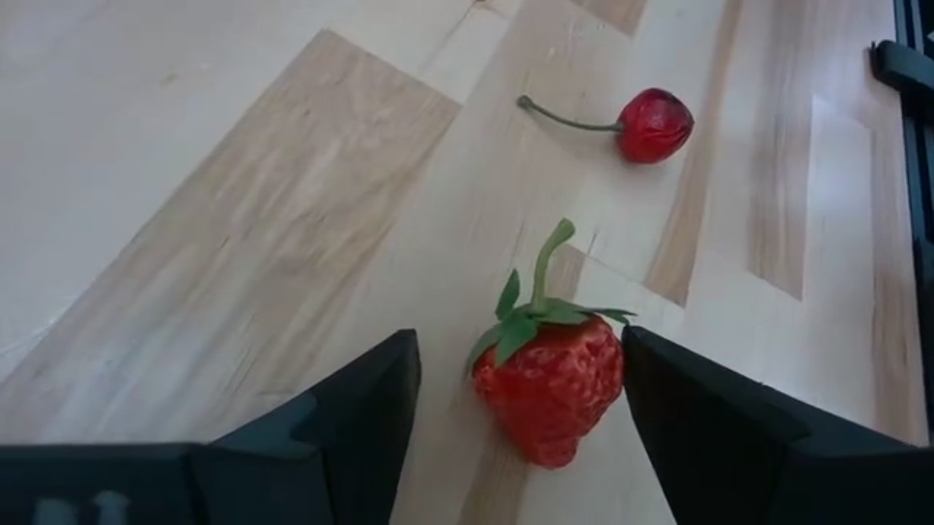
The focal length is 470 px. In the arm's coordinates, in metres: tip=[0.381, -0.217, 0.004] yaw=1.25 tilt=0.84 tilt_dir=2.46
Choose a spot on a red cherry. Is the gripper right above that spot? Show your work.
Red cherry: pixel (654, 124)
Where the gripper would land: (515, 349)
Error right in the picture ~ 0.044 m
Error up in the picture ~ 0.070 m
Picture right, in the arm's axes = (cos(yaw), sin(yaw)) = (cos(1.25), sin(1.25)) = (0.315, 0.949)
Picture up, in the arm's axes = (-sin(yaw), cos(yaw)) = (-0.949, 0.315)
Move = error right * picture right + error up * picture up = 0.044 * (0.315, 0.949) + 0.070 * (-0.949, 0.315) = (-0.053, 0.064) m
Goal = tip + move = (0.381, -0.217) + (-0.053, 0.064) = (0.328, -0.153) m
Distance to move = sqrt((-0.053)**2 + 0.064**2) = 0.083 m
Lined up (within 0.02 m)? 0.083 >= 0.02, so no
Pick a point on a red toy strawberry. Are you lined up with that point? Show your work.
Red toy strawberry: pixel (552, 382)
Where the gripper would land: (515, 349)
Error right in the picture ~ -0.001 m
Error up in the picture ~ -0.011 m
Picture right, in the arm's axes = (cos(yaw), sin(yaw)) = (cos(1.25), sin(1.25)) = (0.315, 0.949)
Picture up, in the arm's axes = (-sin(yaw), cos(yaw)) = (-0.949, 0.315)
Move = error right * picture right + error up * picture up = -0.001 * (0.315, 0.949) + (-0.011) * (-0.949, 0.315) = (0.010, -0.004) m
Goal = tip + move = (0.381, -0.217) + (0.010, -0.004) = (0.391, -0.221) m
Distance to move = sqrt(0.010**2 + (-0.004)**2) = 0.011 m
Lined up (within 0.02 m)? 0.011 < 0.02, so yes
